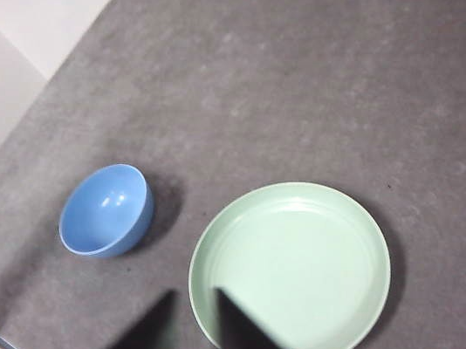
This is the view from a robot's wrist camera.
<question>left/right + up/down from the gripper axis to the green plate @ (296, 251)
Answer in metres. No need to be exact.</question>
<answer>right by 0.11; down by 0.12</answer>
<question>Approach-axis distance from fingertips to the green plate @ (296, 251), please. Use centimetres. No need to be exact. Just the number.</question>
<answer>27</answer>
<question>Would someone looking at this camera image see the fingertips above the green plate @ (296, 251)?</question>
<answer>no</answer>
